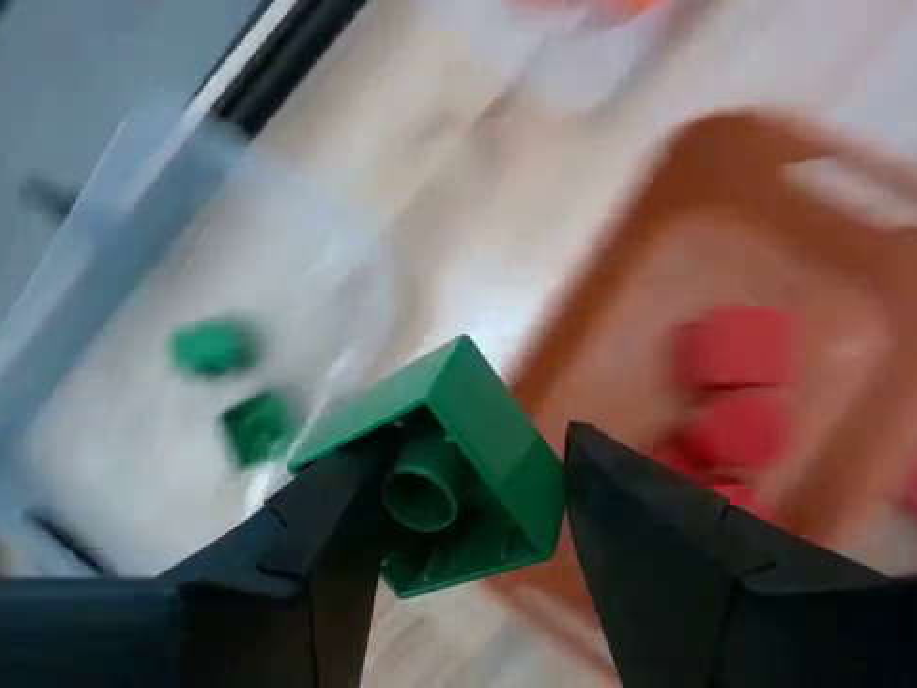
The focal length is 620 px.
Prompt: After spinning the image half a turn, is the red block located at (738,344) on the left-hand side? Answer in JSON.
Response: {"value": "yes"}

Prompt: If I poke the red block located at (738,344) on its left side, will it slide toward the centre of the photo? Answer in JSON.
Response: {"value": "no"}

